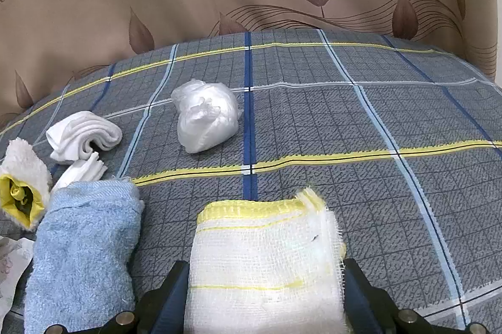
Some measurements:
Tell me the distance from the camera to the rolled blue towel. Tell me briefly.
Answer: Somewhere near 105 millimetres.
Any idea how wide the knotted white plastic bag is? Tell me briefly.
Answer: About 43 millimetres across.
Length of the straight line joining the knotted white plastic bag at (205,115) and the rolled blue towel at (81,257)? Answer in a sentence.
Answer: It comes to 112 millimetres.
